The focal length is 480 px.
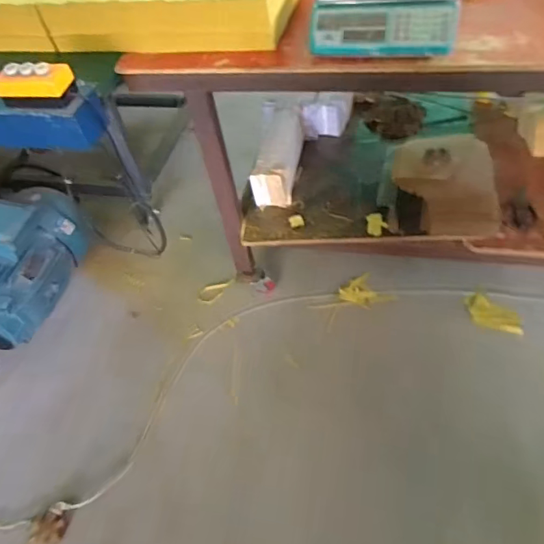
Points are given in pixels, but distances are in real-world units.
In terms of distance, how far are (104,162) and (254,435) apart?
1067mm

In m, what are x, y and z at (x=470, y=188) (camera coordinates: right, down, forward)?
(0.523, -0.225, 1.256)

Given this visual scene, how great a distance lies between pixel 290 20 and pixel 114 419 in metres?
1.20

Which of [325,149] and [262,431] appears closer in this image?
[262,431]

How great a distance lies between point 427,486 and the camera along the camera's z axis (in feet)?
4.35

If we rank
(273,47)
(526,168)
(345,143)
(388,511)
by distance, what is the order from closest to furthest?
(273,47)
(388,511)
(526,168)
(345,143)

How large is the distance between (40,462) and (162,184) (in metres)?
1.06

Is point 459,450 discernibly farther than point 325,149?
No

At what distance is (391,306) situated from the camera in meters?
1.60

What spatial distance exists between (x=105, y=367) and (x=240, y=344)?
43.7 cm

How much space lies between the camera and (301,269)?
172.4 cm

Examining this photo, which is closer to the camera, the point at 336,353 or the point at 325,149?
the point at 336,353

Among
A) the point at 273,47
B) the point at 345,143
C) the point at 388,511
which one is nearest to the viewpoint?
the point at 273,47

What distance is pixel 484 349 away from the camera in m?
1.49

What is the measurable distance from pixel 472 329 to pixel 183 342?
0.92 metres

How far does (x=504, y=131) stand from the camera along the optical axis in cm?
150.5

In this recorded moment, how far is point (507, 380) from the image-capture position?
142.8 cm

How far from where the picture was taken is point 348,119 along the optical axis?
170.4cm

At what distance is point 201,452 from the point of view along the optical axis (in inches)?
54.55

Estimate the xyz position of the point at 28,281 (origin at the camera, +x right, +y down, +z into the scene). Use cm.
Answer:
(-69.1, 1.9, 137.2)

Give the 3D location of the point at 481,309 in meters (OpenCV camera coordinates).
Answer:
(0.665, 0.108, 1.561)

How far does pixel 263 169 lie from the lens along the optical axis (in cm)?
148.7

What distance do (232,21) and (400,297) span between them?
1.01 meters
